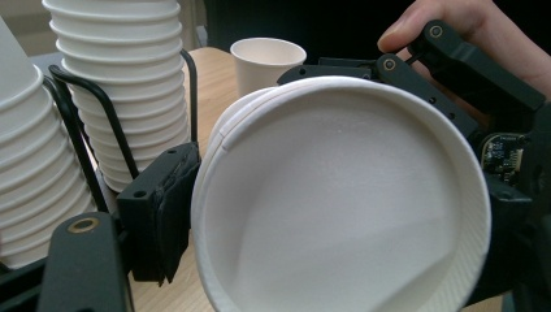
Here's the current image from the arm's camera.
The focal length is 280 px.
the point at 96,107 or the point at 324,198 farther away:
the point at 96,107
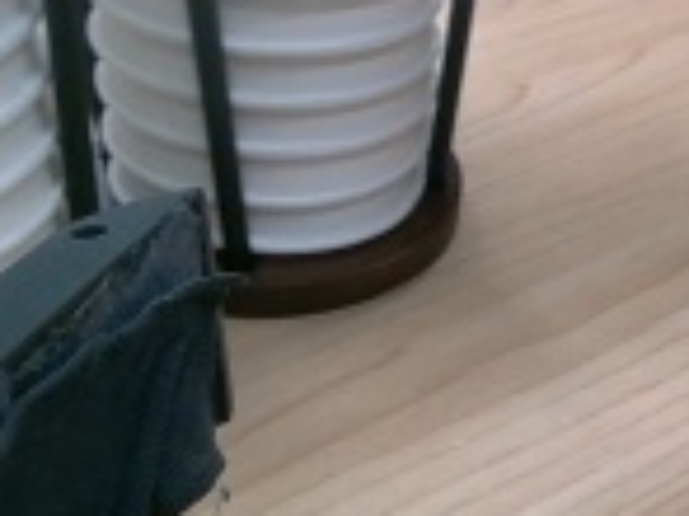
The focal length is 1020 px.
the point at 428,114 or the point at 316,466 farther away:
the point at 428,114
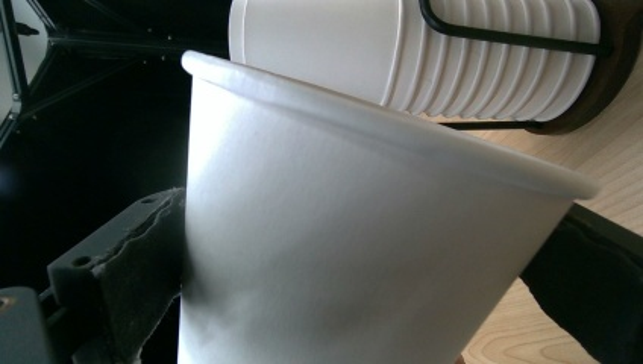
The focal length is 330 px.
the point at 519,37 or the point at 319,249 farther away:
the point at 519,37
